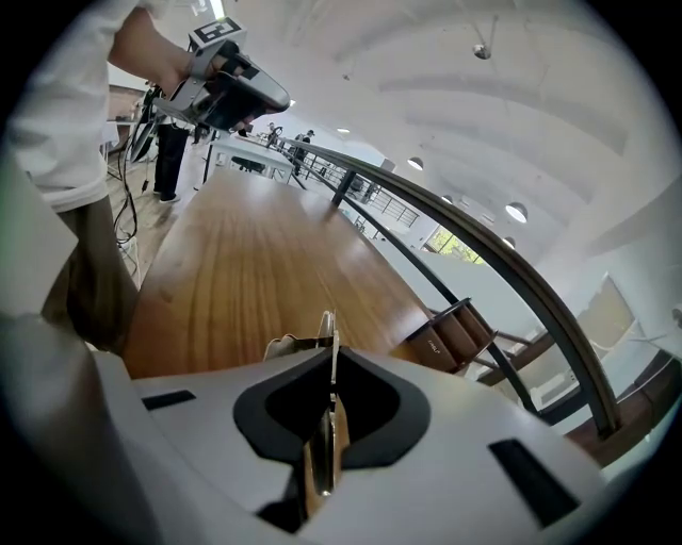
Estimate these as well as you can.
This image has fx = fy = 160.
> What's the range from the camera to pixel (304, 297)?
25.1 cm
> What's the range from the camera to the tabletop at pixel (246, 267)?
23.4 cm
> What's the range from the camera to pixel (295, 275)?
28.1 cm
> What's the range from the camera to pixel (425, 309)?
43.6 cm
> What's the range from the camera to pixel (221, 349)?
13.3 cm
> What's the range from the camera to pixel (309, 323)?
21.9 cm
